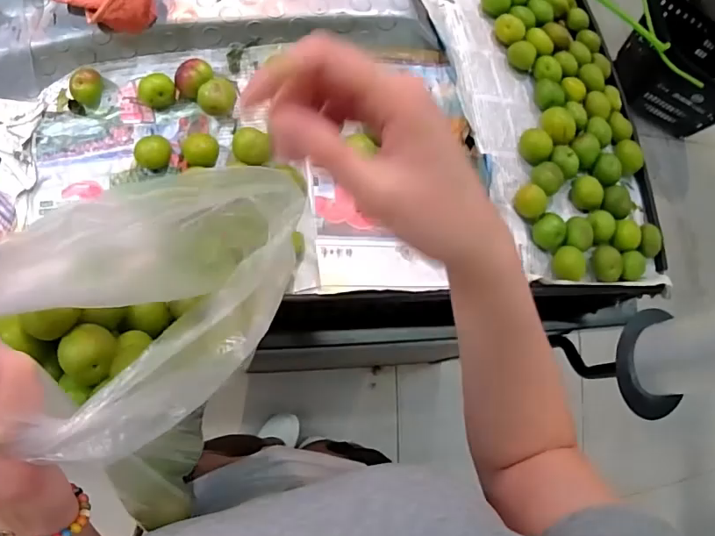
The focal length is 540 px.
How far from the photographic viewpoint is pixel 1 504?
18.4cm

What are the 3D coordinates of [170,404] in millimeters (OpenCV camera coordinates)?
(-80, 60, 220)

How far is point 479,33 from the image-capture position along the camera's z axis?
1.962ft

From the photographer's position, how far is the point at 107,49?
490mm

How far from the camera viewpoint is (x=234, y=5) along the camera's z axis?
51.3 centimetres

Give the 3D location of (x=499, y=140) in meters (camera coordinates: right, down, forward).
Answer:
(0.159, -0.135, 0.565)

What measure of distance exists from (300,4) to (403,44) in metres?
0.117

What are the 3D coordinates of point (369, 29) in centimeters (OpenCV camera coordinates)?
(2.5, -24.8, 53.4)

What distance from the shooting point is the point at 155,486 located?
31.4 cm

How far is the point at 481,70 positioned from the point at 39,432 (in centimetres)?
57.0

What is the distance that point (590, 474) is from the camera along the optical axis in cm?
30.0

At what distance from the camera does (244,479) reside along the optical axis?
431mm

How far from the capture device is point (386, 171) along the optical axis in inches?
8.47

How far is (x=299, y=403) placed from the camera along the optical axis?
145.1 centimetres
